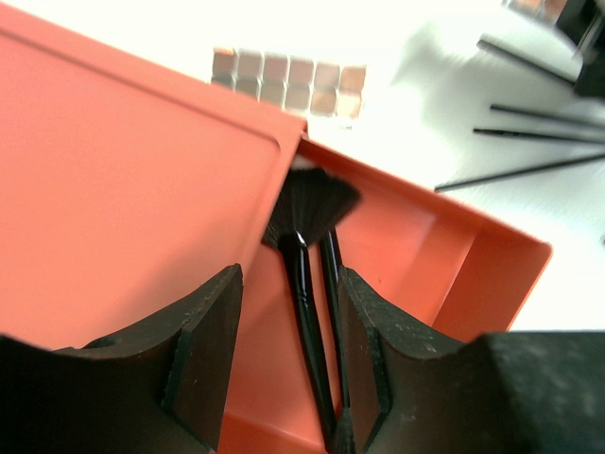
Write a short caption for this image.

Gripper above black brushes in an open drawer

The point at 288,82 is how far from the camera, in centimetres? Digits only.

29.8

please estimate depth for the black fan brush at 307,202
Measure in centimetres. Digits only.

21.6

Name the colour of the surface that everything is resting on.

White

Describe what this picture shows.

Black gripper fingers reach over an open orange-red drawer holding black brushes, with a palette of brownish squares and some thin dark sticks on the pale surface behind it.

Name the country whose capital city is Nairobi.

Kenya

